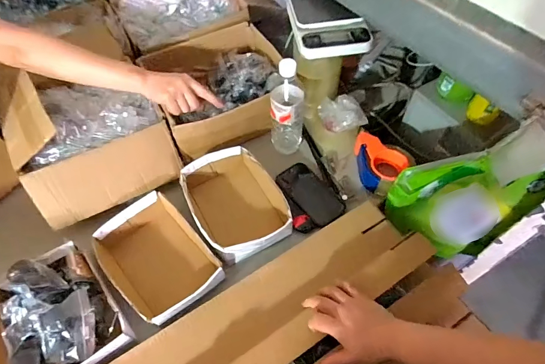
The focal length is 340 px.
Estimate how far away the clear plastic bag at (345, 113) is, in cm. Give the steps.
Endpoints: (320, 119), (361, 108)
Real size ~ 10.1 cm
Apparent size = sqrt((361 - 320)**2 + (119 - 108)**2) = 42 px
Distance = focal length * real size / apparent size = 340 * 10.1 / 42 = 81.8 cm
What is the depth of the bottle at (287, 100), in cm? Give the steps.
Endpoints: (287, 58), (287, 154)
Real size ~ 20.9 cm
Apparent size = 154 - 58 = 96 px
Distance = focal length * real size / apparent size = 340 * 20.9 / 96 = 74.0 cm
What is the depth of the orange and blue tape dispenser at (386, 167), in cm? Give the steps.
Endpoints: (357, 134), (412, 164)
Real size ~ 14.1 cm
Apparent size = sqrt((412 - 357)**2 + (164 - 134)**2) = 63 px
Distance = focal length * real size / apparent size = 340 * 14.1 / 63 = 76.1 cm
